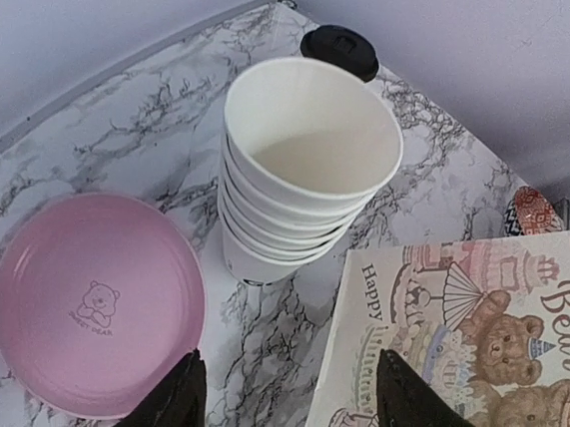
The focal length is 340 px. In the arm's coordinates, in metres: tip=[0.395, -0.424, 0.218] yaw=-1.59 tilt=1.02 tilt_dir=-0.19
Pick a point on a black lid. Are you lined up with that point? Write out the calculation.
Black lid: at (339, 47)
Where the gripper would land if it went straight down: (231, 378)
Error right in the image ≈ 0.077 m
Error up in the image ≈ 0.301 m
Image right, in the arm's axes = (cos(yaw), sin(yaw)) = (cos(-1.59), sin(-1.59)) = (-0.019, -1.000)
Image up, in the arm's axes = (-sin(yaw), cos(yaw)) = (1.000, -0.019)
Move = error right × image right + error up × image up = 0.077 × (-0.019, -1.000) + 0.301 × (1.000, -0.019) = (0.300, -0.083) m
Goal = tip + move = (0.395, -0.424) + (0.300, -0.083) = (0.695, -0.507) m
Distance to move = √(0.300² + (-0.083)²) = 0.311 m
Lined up (within 0.02 m)? 0.311 ≥ 0.02, so no
